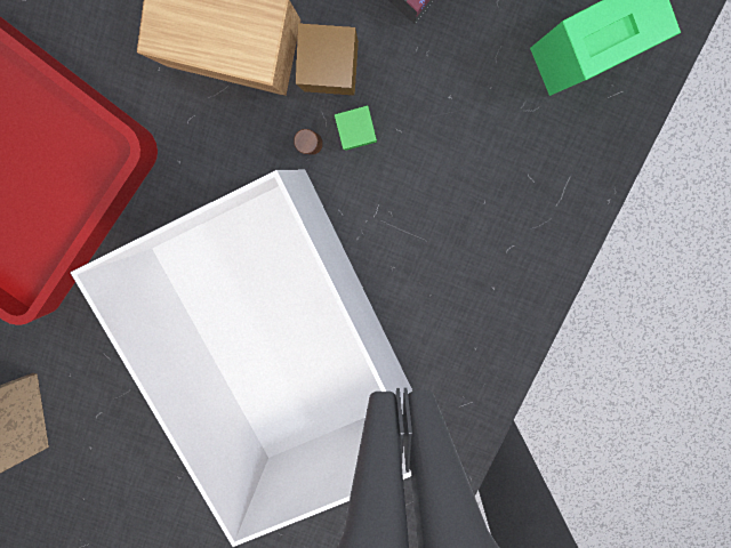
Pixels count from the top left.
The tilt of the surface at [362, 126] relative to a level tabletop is 0°.
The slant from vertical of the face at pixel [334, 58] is 90°.
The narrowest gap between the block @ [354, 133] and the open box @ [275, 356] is 37mm.
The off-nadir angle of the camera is 12°.
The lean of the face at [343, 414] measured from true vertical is 90°.
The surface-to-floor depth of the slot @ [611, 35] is 5mm.
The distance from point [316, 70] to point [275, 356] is 238mm.
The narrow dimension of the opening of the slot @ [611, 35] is 13mm.
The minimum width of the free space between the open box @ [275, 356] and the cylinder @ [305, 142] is 13mm.
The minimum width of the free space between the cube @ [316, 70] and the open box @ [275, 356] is 60mm.
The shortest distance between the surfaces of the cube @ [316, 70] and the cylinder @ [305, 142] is 30mm.
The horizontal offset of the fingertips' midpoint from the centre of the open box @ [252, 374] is 117mm.
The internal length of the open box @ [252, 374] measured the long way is 215mm.
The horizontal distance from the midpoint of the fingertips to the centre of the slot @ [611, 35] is 196mm.
